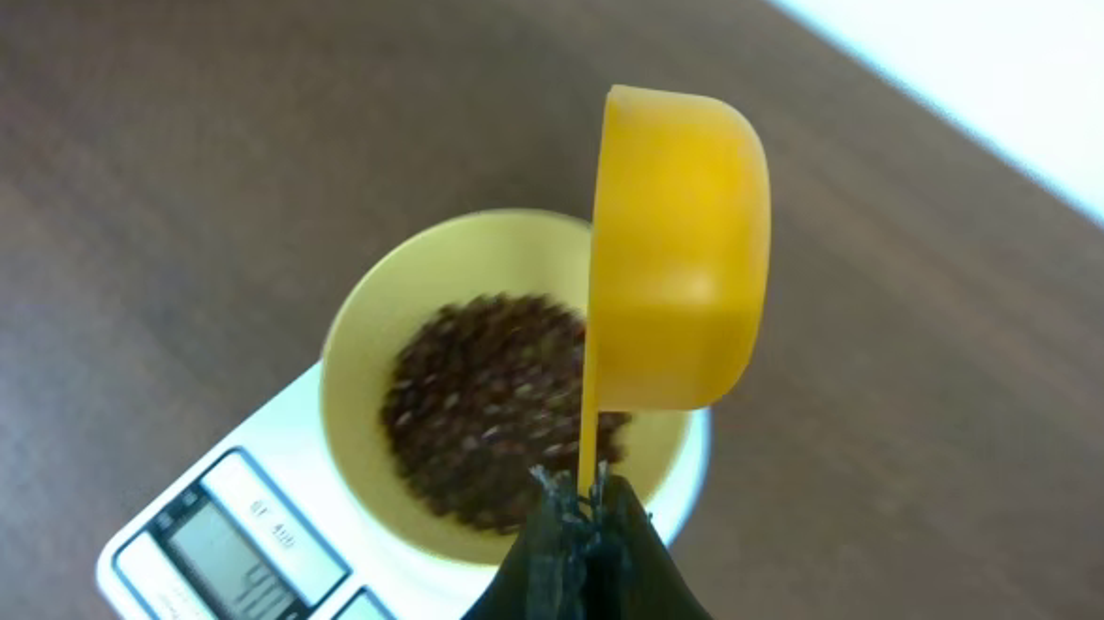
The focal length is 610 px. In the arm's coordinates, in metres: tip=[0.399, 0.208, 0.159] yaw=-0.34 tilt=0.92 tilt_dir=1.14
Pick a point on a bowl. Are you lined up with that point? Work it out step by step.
Bowl: at (512, 252)
Going straight down, the gripper lands at: (544, 566)
Gap right in the picture ≈ -0.021 m
Gap up in the picture ≈ 0.106 m
Picture right, in the arm's axes = (cos(yaw), sin(yaw)) = (cos(-0.34), sin(-0.34)) = (0.943, -0.333)
Picture up, in the arm's axes = (-sin(yaw), cos(yaw)) = (0.333, 0.943)
Move = gap right × picture right + gap up × picture up = -0.021 × (0.943, -0.333) + 0.106 × (0.333, 0.943) = (0.015, 0.107) m
Goal = tip + move = (0.399, 0.208) + (0.015, 0.107) = (0.414, 0.315) m
Distance to move = √(0.015² + 0.107²) = 0.108 m
Lined up (within 0.02 m)? 0.108 ≥ 0.02, so no
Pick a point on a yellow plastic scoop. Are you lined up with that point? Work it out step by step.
Yellow plastic scoop: at (679, 260)
Going straight down, the gripper lands at: (544, 566)
Gap right in the picture ≈ 0.015 m
Gap up in the picture ≈ 0.044 m
Picture right, in the arm's axes = (cos(yaw), sin(yaw)) = (cos(-0.34), sin(-0.34)) = (0.943, -0.333)
Picture up, in the arm's axes = (-sin(yaw), cos(yaw)) = (0.333, 0.943)
Move = gap right × picture right + gap up × picture up = 0.015 × (0.943, -0.333) + 0.044 × (0.333, 0.943) = (0.029, 0.036) m
Goal = tip + move = (0.399, 0.208) + (0.029, 0.036) = (0.428, 0.244) m
Distance to move = √(0.029² + 0.036²) = 0.046 m
Lined up (within 0.02 m)? 0.046 ≥ 0.02, so no
